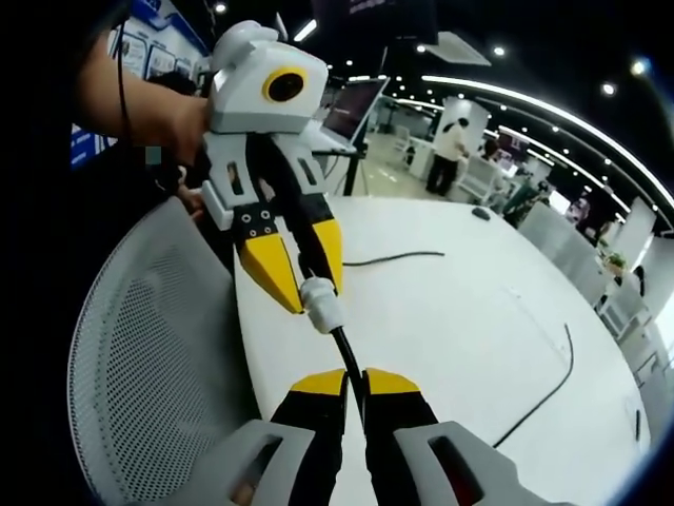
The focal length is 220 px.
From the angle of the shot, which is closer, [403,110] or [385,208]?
[385,208]

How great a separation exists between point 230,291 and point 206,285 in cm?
5.2

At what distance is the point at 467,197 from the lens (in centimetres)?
282.6

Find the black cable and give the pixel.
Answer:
(344, 353)

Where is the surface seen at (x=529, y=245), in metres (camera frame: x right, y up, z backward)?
(0.868, 0.079, -0.793)

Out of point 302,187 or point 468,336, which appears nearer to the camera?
point 302,187

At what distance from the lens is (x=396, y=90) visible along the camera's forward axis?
477.7 centimetres

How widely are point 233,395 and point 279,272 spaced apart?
0.632 feet

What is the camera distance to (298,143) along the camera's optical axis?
15.9cm

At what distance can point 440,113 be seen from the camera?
15.312ft

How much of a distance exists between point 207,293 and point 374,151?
518.8cm

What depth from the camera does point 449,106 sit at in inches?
175.62

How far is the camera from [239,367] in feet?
0.773

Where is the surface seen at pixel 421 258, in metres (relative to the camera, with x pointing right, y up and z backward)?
(0.171, 0.007, -0.483)

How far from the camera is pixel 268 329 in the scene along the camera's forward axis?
276 millimetres

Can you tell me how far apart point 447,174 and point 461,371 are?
365.8 cm

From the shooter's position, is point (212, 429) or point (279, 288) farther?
point (212, 429)

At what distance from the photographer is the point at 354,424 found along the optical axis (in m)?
0.199
